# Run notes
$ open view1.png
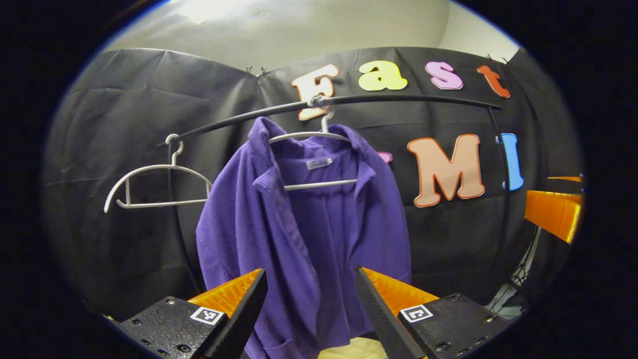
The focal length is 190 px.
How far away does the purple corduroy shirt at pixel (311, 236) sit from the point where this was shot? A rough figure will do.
31 centimetres

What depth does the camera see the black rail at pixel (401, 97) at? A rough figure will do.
30 centimetres

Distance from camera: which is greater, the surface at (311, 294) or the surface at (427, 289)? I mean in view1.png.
The surface at (427, 289)

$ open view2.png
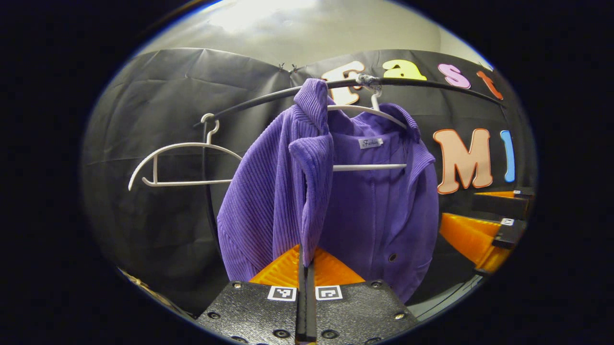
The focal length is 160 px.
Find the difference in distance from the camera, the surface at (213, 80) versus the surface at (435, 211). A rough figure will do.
25 centimetres

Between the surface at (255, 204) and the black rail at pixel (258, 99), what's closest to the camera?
The surface at (255, 204)

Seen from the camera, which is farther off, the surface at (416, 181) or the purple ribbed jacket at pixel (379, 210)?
The purple ribbed jacket at pixel (379, 210)

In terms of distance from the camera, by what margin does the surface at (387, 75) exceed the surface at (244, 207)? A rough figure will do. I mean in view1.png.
48 centimetres

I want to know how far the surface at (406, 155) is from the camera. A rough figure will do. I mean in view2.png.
23 centimetres

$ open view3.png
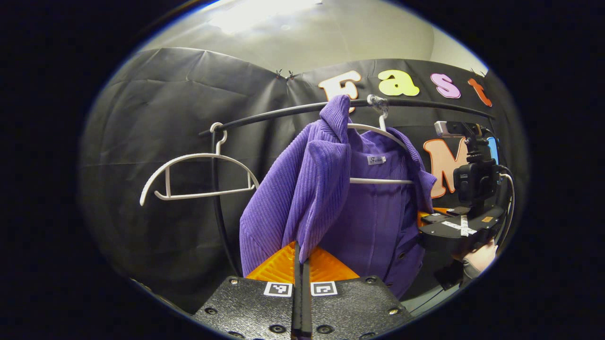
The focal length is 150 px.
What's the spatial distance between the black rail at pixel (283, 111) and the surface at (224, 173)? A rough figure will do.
41 centimetres

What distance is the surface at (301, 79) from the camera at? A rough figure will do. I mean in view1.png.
87 centimetres

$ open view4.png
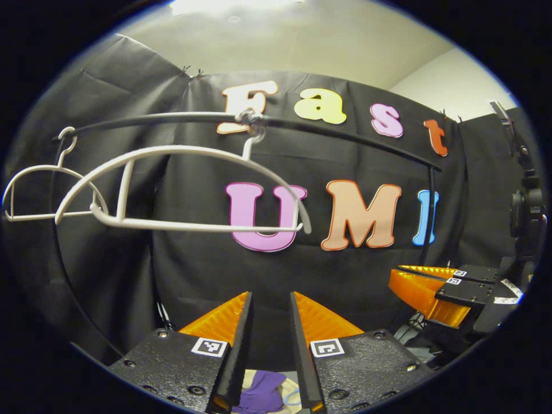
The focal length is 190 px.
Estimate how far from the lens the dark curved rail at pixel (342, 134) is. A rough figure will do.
26 centimetres

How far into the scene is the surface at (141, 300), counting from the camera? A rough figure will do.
56 centimetres

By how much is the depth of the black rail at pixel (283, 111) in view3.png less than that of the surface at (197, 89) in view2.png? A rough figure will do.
15 centimetres

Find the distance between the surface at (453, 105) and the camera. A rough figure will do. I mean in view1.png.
55 centimetres

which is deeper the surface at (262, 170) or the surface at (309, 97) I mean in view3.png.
The surface at (309, 97)

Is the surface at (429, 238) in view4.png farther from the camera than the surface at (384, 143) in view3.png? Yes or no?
Yes

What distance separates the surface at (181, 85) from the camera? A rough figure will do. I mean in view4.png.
71 centimetres

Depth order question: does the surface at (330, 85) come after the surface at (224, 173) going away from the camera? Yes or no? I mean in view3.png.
Yes

